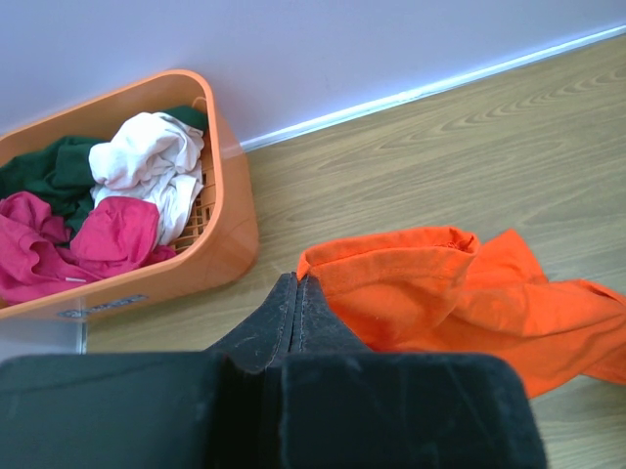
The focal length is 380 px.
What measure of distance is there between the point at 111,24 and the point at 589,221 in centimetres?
61.3

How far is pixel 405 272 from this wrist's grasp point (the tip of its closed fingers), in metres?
0.047

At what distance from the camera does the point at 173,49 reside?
0.474 metres

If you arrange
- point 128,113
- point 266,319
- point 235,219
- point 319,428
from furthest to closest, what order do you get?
point 128,113
point 235,219
point 266,319
point 319,428

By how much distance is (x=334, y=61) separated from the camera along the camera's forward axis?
528 mm

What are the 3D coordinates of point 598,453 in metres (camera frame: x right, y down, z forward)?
(0.291, 0.220, 0.391)

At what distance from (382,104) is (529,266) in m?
0.321

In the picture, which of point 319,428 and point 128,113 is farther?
point 128,113

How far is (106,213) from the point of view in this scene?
534 mm

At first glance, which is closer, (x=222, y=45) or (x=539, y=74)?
(x=222, y=45)

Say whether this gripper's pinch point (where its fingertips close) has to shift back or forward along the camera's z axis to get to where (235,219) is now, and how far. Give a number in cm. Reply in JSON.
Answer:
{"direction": "forward", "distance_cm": 30.3}

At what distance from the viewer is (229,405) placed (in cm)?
4.4

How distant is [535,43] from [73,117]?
0.672 metres

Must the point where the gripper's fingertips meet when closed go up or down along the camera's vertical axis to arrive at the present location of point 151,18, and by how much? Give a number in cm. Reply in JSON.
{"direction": "up", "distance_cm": 27.1}

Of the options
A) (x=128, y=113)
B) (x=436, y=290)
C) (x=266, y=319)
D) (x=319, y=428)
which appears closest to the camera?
(x=319, y=428)

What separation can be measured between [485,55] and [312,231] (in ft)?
1.191

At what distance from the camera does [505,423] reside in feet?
0.098

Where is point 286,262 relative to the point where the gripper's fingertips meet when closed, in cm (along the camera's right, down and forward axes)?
(-3.7, 1.6, 40.0)

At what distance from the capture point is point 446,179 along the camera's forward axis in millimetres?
531

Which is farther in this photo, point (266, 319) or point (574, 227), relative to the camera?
point (574, 227)

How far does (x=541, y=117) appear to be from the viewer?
1.725ft

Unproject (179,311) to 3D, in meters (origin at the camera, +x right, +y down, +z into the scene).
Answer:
(-0.202, 0.106, 0.567)

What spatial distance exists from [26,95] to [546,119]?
2.299ft

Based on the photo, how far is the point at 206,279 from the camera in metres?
0.497

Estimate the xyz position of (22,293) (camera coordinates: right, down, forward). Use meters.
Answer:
(-0.382, 0.070, 0.494)

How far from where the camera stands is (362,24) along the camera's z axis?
48.4 cm

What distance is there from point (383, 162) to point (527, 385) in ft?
1.110
